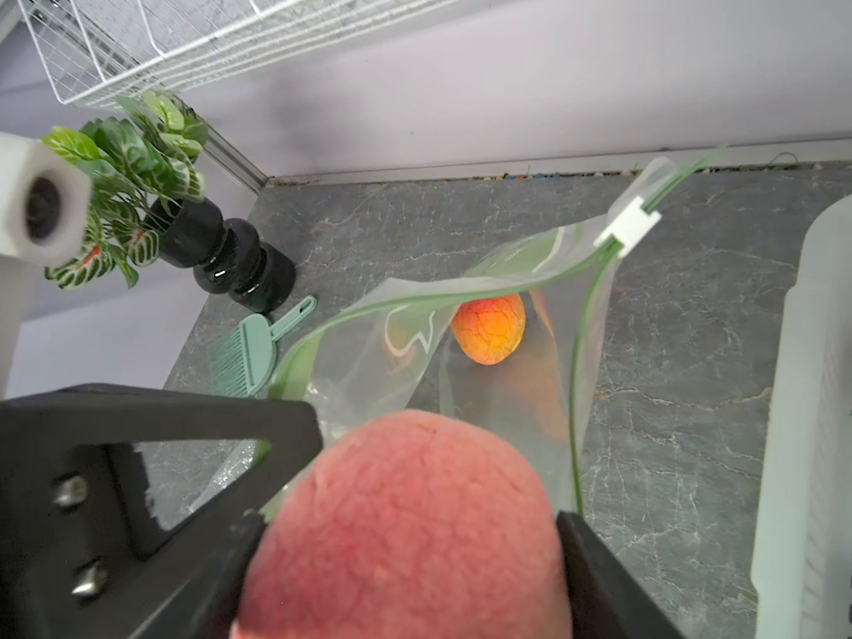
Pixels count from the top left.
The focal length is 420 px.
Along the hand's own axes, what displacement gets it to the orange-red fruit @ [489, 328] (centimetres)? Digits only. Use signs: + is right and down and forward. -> [6.4, 8.1, 23.2]
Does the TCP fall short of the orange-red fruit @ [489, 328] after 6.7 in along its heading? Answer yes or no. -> Yes
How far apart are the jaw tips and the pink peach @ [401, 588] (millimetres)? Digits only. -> 27
